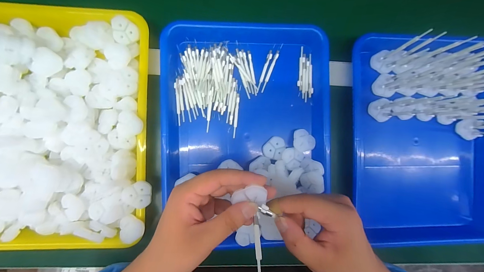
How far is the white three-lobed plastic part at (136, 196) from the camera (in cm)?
28.1
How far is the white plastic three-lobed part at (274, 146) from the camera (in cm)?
32.2
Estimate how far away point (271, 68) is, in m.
0.32
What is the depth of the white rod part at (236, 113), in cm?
31.8
